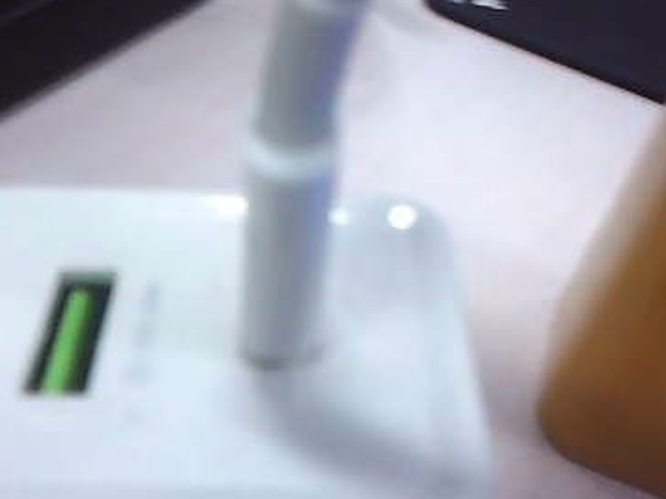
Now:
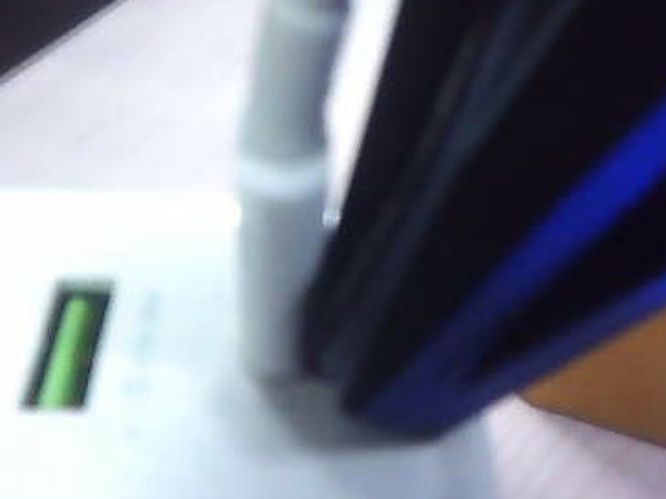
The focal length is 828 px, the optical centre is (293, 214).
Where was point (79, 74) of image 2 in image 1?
[135, 85]
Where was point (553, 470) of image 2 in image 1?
out of view
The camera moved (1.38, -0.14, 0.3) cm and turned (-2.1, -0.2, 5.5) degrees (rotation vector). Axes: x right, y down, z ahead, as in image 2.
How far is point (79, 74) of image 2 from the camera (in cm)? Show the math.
Same point in image 1: (135, 85)
Lens distortion: small
Without the rotation = (135, 85) rotated by (2.1, 0.2, -5.5) degrees = (124, 70)
Parallax in x = 124 - 79 = 45 px
Pixels from centre = 124 - 293 = -169 px
Depth = (focal length * move right - pixels from centre * move ahead) / parallax = (828 * 1.38 - (-169) * 0.3) / 45 = (1142.64 - (-50.7)) / 45 = 1193.34 / 45 = 26.5 cm
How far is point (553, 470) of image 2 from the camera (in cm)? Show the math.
Same point in image 1: out of view, so can't triangulate
Estimated depth ~ 17.4 cm
